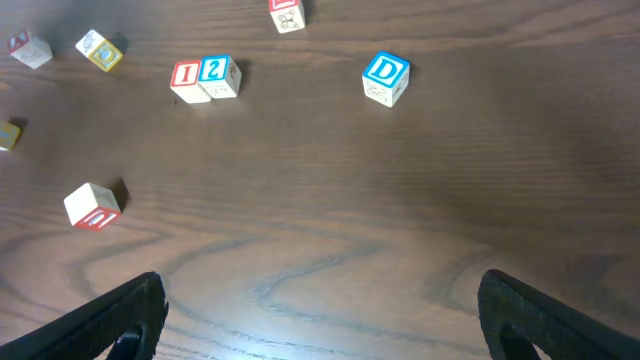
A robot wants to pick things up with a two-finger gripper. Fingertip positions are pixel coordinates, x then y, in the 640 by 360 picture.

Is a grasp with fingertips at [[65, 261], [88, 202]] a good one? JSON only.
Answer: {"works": false, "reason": "finger_hits_object"}

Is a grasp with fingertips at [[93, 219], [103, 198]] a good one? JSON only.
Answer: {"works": false, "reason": "too_narrow"}

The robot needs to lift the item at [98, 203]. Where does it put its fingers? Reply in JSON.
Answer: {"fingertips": [[85, 247], [114, 173]]}

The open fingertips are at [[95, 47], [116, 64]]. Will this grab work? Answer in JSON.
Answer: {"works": true}

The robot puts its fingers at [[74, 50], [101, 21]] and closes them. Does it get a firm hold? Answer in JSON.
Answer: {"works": false, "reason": "misses"}

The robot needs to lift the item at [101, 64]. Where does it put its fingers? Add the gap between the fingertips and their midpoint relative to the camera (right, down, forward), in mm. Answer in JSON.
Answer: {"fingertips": [[82, 61], [131, 48]], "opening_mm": 70, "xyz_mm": [-254, -150, 389]}

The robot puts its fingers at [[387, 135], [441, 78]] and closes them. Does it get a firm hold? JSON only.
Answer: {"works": false, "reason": "misses"}

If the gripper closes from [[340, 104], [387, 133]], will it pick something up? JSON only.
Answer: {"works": false, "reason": "misses"}

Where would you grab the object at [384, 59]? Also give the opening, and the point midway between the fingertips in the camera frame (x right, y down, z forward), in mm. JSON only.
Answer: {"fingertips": [[360, 78], [413, 91]], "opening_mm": 50, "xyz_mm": [63, -85, 294]}

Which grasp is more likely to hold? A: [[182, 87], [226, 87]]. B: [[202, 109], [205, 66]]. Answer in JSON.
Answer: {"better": "B", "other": "finger_hits_object"}

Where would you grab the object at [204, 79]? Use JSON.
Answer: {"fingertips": [[176, 97], [248, 90]]}

